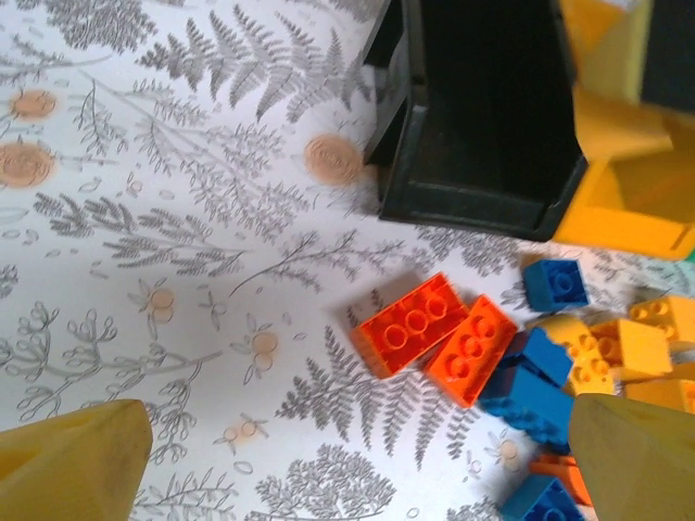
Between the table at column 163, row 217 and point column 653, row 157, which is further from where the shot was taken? Point column 653, row 157 is farther.
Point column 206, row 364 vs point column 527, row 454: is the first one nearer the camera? yes
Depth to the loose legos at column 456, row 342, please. About 253 millimeters from the camera.
